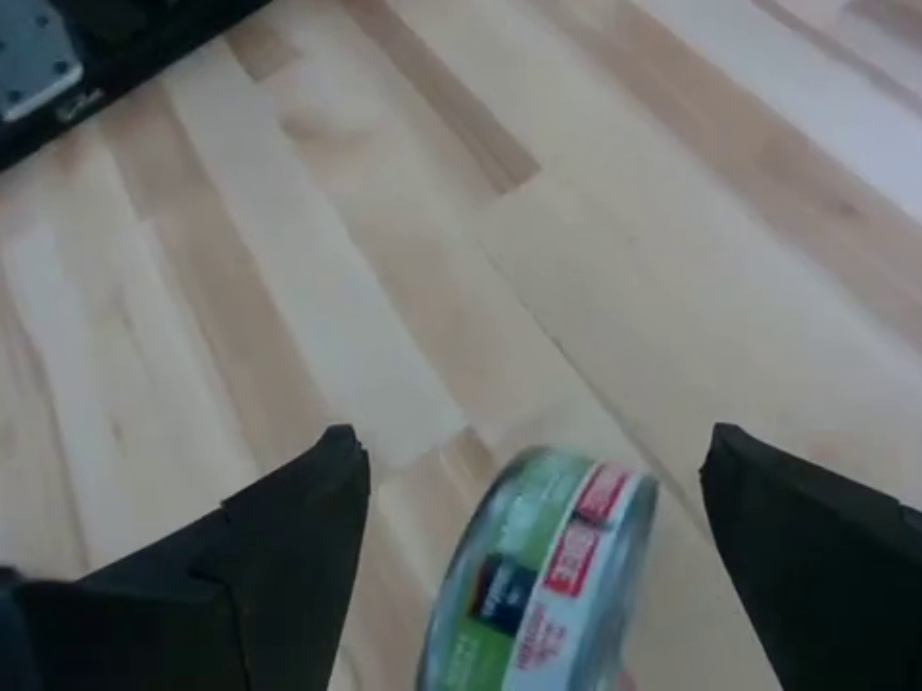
> How long is a straight line from the fingertips to the green-labelled tuna tin at (533, 611)? Answer in a sentence.
The green-labelled tuna tin at (533, 611) is located 1.3 inches from the end effector's fingertips.
